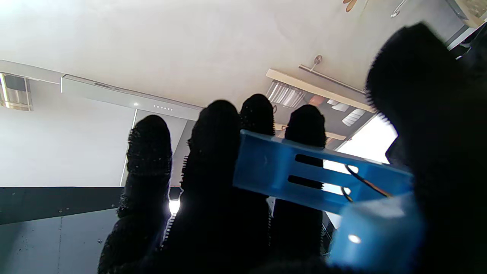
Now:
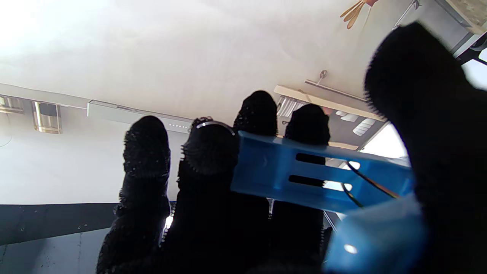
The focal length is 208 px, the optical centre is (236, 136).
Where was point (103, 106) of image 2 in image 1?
[79, 82]
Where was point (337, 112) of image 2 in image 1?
[328, 101]
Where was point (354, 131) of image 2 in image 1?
[344, 121]
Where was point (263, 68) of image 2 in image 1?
[255, 49]
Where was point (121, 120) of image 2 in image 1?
[100, 99]
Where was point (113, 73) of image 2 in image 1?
[90, 44]
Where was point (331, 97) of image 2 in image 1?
[324, 84]
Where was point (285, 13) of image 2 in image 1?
out of view
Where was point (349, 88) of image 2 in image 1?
[343, 77]
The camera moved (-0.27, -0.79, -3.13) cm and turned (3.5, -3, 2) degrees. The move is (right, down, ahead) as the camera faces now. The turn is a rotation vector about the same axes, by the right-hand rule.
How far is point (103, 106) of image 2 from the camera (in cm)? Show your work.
Same point in image 1: (79, 82)
Lens distortion: small
Corrected for the turn = (79, 82) rotated by (-3.5, 3, -2) degrees = (96, 102)
Disparity in x = 96 - 103 = -7 px, too small to triangulate
Depth by eye ~ 61.4 cm
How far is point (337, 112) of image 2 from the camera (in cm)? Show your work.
Same point in image 1: (328, 101)
Lens distortion: small
Corrected for the turn = (328, 101) rotated by (-3.5, 3, -2) degrees = (339, 110)
Disparity in x = 339 - 337 = 2 px, too small to triangulate
Depth by eye ~ 93.7 cm
